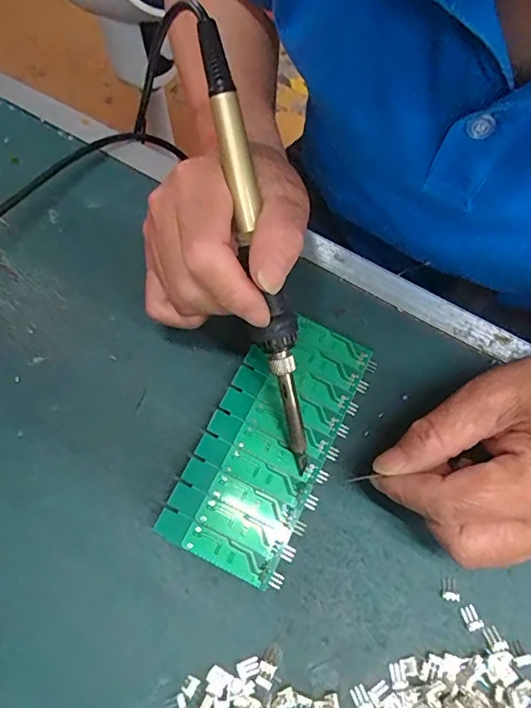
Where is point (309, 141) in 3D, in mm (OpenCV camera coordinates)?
(30, -147, 357)

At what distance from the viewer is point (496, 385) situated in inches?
8.93

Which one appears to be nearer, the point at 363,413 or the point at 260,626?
the point at 260,626

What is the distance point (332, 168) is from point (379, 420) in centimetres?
18.5

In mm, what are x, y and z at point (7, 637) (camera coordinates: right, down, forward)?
(-124, 137, 250)

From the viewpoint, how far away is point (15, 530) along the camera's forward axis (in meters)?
0.266

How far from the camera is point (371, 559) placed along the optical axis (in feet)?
0.868

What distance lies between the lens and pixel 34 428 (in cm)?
28.5

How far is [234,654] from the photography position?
0.811 ft

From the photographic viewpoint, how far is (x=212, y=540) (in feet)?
0.845

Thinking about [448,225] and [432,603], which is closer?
[432,603]

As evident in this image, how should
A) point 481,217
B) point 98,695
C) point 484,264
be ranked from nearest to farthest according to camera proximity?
point 98,695 < point 481,217 < point 484,264

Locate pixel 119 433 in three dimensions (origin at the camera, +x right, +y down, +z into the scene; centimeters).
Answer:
(-8.1, 4.4, 28.5)

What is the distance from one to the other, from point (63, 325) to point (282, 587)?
0.632 ft

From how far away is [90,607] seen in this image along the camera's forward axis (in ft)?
0.835

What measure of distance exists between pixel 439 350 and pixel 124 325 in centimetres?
18.7

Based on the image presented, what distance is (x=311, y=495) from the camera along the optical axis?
10.70 inches

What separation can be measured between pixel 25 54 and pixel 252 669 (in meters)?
1.586

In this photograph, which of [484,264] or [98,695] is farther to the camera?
[484,264]

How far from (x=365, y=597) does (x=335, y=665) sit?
0.034 metres

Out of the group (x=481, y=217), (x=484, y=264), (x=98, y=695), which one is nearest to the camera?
(x=98, y=695)

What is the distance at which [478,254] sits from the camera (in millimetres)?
311

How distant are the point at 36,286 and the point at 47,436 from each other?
9.4 cm
